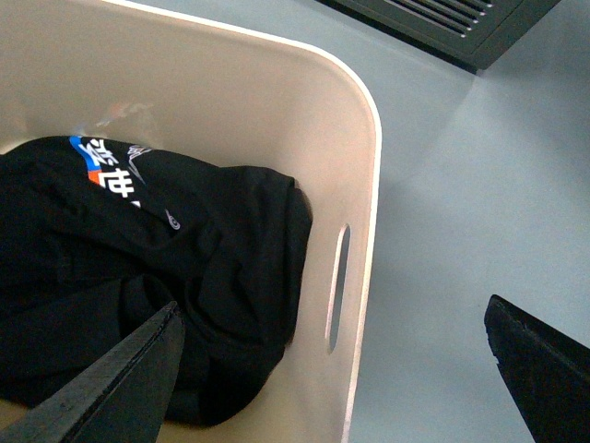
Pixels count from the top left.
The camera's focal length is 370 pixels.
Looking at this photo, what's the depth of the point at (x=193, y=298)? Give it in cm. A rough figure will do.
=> 32 cm
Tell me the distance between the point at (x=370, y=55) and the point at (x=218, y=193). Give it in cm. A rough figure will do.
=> 28 cm
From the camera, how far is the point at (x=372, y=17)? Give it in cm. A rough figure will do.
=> 44 cm
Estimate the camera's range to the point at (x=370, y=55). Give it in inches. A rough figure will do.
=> 18 in
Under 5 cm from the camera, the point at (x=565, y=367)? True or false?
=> false
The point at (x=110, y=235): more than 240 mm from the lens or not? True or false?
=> true
